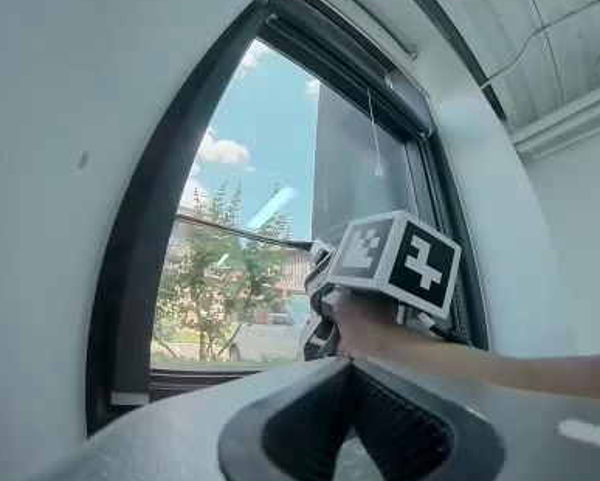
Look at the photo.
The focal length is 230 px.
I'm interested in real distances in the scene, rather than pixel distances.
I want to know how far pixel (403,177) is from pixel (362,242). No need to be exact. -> 73cm
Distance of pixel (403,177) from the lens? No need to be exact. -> 79cm
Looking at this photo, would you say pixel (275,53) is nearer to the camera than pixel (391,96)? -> Yes
